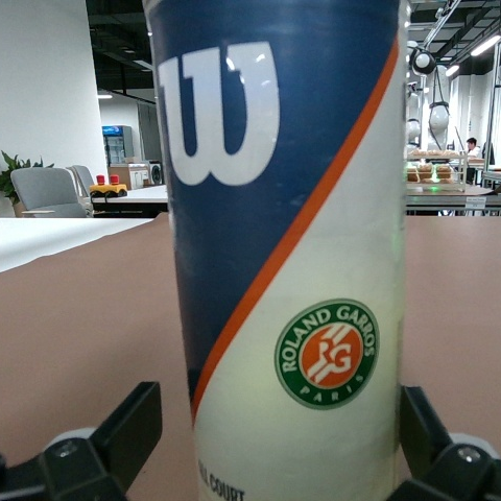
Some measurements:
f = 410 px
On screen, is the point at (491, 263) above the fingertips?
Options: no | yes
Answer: yes
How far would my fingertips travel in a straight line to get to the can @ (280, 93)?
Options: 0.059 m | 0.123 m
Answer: 0.123 m
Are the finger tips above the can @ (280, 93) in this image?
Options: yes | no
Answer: no
